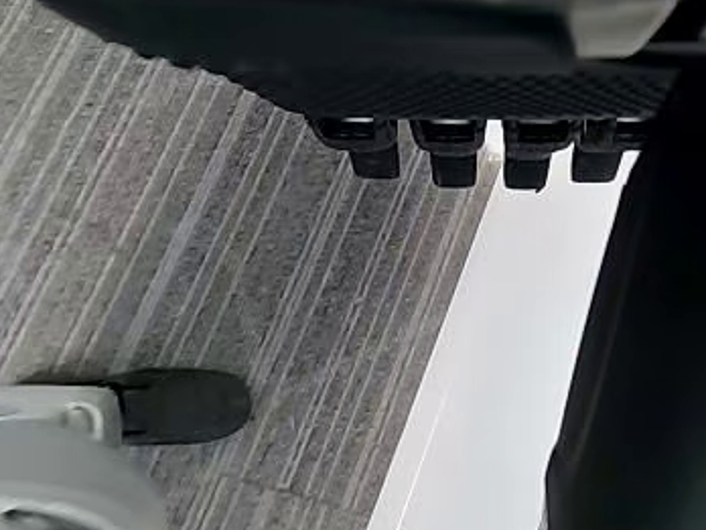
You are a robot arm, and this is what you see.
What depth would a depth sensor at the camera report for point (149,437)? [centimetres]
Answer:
Around 59.6 centimeters.
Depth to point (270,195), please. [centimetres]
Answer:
Estimated at 66.9 centimeters.
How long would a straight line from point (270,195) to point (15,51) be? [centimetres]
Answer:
That's roughly 25.2 centimeters.
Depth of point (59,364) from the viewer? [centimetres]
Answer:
It's about 62.3 centimeters away.
